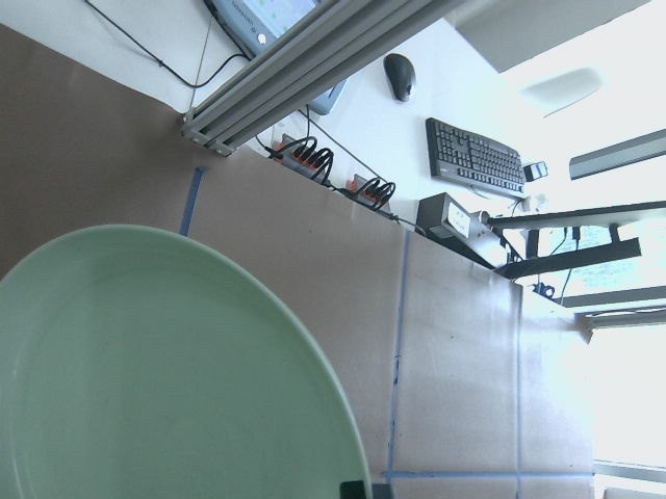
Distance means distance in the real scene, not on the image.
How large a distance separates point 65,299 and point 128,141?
1.304 feet

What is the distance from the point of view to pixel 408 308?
2.616 feet

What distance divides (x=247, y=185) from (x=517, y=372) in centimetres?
67.9

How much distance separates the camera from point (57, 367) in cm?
18.8

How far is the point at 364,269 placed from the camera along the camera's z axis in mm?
747

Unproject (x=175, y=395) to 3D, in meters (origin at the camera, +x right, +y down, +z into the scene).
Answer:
(-0.060, 0.054, 0.182)

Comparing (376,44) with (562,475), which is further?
(562,475)

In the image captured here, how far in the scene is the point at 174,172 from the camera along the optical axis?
56.5 centimetres

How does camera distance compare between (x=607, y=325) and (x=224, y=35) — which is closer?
(x=224, y=35)

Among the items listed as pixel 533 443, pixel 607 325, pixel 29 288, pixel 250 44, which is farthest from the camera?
pixel 607 325

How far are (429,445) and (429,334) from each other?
177mm

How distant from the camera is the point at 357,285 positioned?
0.731 metres

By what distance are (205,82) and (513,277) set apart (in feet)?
2.334

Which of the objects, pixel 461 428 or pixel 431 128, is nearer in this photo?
pixel 461 428

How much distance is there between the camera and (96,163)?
50.8 cm

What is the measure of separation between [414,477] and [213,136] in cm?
57.6

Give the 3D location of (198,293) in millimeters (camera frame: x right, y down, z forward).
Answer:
(-51, 16, 184)

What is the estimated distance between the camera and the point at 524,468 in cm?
93.6

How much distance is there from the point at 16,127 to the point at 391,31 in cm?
36.3

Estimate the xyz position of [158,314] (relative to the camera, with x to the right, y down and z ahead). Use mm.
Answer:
(-67, 24, 186)

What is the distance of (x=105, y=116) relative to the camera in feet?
1.718

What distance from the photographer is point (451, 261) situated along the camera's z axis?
0.896 meters

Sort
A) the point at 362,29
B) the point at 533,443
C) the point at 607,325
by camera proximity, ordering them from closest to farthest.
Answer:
the point at 362,29, the point at 533,443, the point at 607,325
